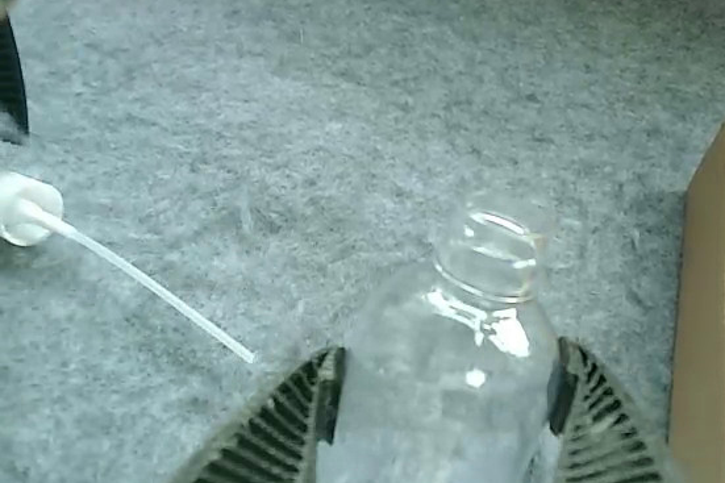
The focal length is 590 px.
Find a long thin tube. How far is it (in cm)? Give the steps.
Position in the image: (28, 208)
Opposite edges: (19, 201), (254, 356)
Span in the image = √((254 − 19)² + (356 − 201)²) = 282 px
True span ≈ 9.7 cm
Depth = focal length × true span / span in the image = 590 × 9.7 / 282 = 20.3 cm
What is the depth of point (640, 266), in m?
0.234
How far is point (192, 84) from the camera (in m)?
0.267
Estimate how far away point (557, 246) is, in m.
0.235
